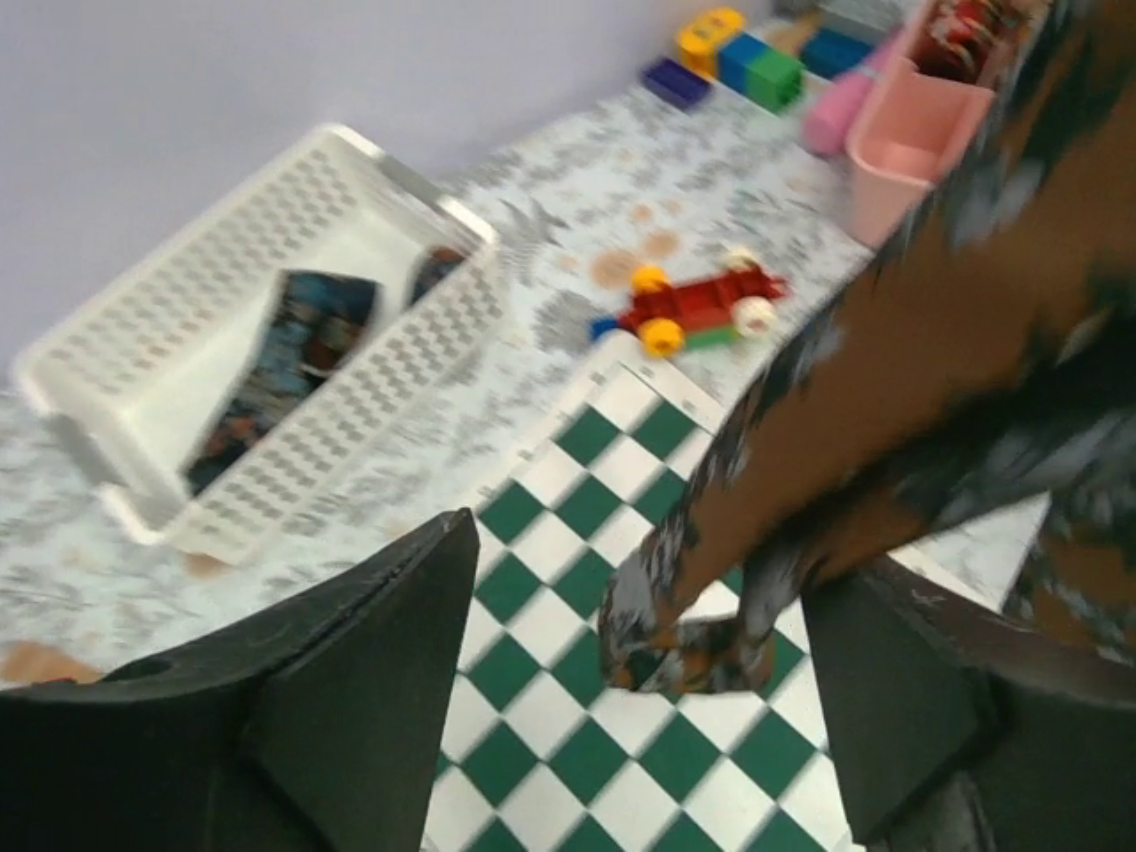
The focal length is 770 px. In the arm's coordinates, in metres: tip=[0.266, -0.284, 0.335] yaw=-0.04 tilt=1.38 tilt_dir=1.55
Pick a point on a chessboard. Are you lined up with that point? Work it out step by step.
Chessboard: at (586, 767)
Where the gripper would land if it went straight down: (696, 744)
Error right in the image ~ -0.064 m
Error up in the image ~ -0.013 m
Image right, in the arm's axes = (cos(yaw), sin(yaw)) = (cos(-0.04), sin(-0.04)) = (0.999, -0.040)
Image up, in the arm's axes = (-sin(yaw), cos(yaw)) = (0.040, 0.999)
Move = error right * image right + error up * image up = -0.064 * (0.999, -0.040) + (-0.013) * (0.040, 0.999) = (-0.064, -0.010) m
Goal = tip + move = (0.266, -0.284) + (-0.064, -0.010) = (0.202, -0.294) m
Distance to move = sqrt((-0.064)**2 + (-0.010)**2) = 0.065 m
Lined up (within 0.02 m)? 0.065 >= 0.02, so no
